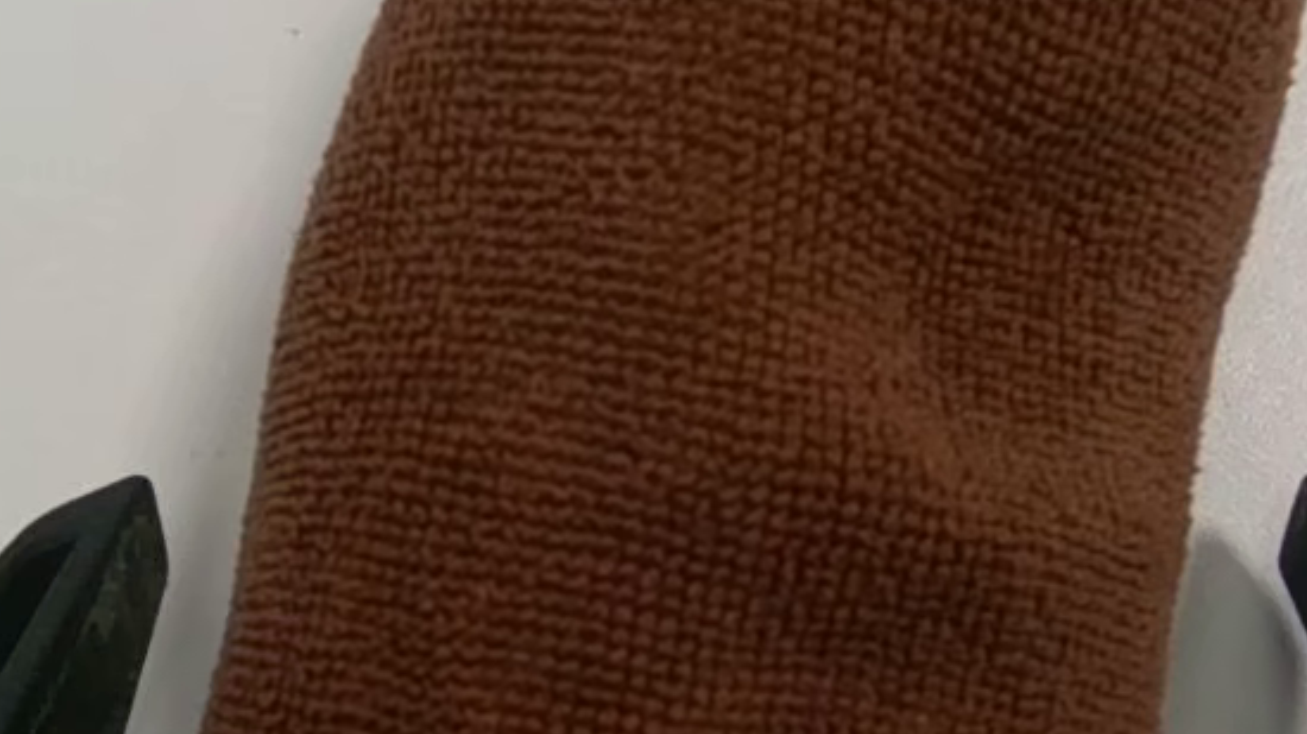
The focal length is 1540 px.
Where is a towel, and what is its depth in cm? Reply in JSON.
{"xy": [754, 414], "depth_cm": 9.5}
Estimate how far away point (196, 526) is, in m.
0.153
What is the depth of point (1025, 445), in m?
0.101
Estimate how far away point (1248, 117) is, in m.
0.104
